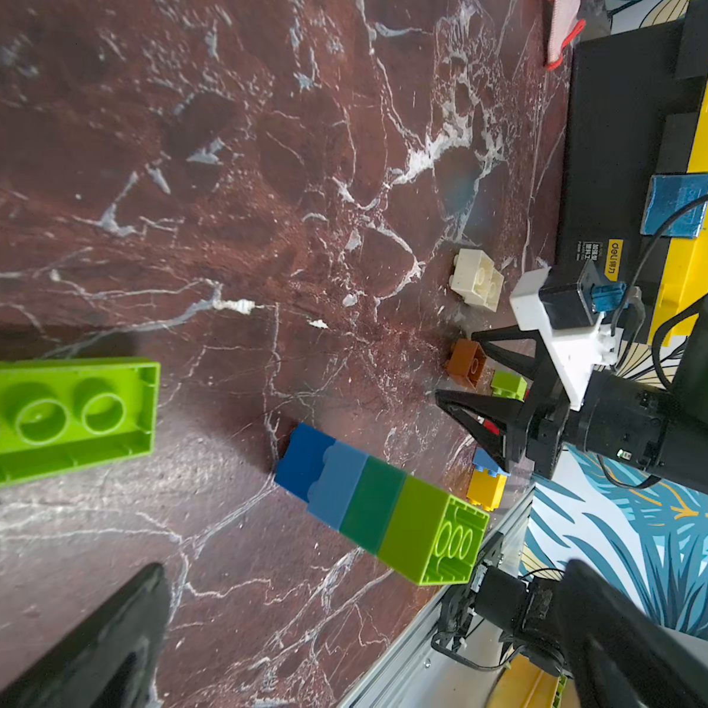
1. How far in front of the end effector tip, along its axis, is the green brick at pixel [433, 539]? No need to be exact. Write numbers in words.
Four centimetres.
